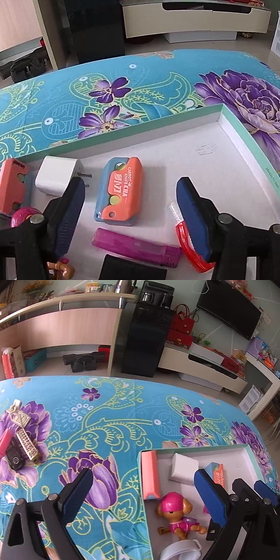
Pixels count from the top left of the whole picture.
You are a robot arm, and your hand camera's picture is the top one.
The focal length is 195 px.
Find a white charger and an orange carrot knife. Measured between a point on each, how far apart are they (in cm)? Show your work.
White charger: pixel (56, 173), depth: about 19.5 cm
Orange carrot knife: pixel (120, 192), depth: about 17.9 cm
Gap across the image: about 7.1 cm
Depth gap = 19.5 - 17.9 = 1.6 cm
Total distance = sqrt(gap across the image^2 + depth gap^2) = sqrt(7.1^2 + 1.6^2) = 7.3 cm
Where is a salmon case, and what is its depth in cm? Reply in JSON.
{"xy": [12, 183], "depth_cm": 18.4}
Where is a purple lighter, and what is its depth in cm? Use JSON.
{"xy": [136, 249], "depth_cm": 14.9}
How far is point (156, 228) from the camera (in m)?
0.170
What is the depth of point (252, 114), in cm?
25.0
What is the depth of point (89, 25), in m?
1.070
